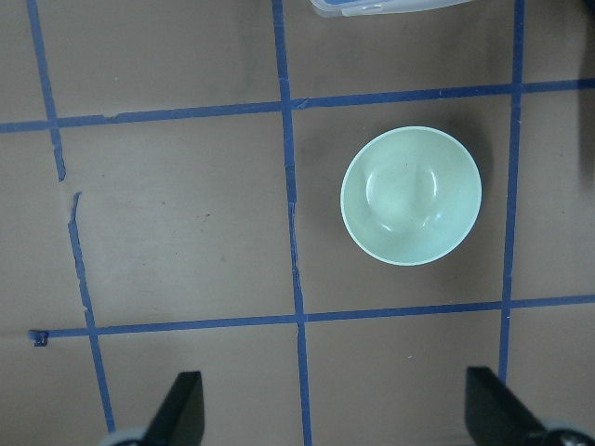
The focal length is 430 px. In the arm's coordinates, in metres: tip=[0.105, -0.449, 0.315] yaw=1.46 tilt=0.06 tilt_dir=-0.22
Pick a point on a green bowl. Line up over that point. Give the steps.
Green bowl: at (412, 185)
Going straight down, the gripper lands at: (312, 225)
Offset right in the picture ~ 0.107 m
Offset up in the picture ~ 0.042 m
Picture right, in the arm's axes = (cos(yaw), sin(yaw)) = (cos(1.46), sin(1.46)) = (0.111, 0.994)
Picture up, in the arm's axes = (-sin(yaw), cos(yaw)) = (-0.994, 0.111)
Move = offset right * picture right + offset up * picture up = 0.107 * (0.111, 0.994) + 0.042 * (-0.994, 0.111) = (-0.030, 0.111) m
New position = tip + move = (0.105, -0.449) + (-0.030, 0.111) = (0.075, -0.338) m
Length of the move = sqrt((-0.030)**2 + 0.111**2) = 0.115 m
Lined up to begin with (within 0.02 m)? 0.115 >= 0.02, so no
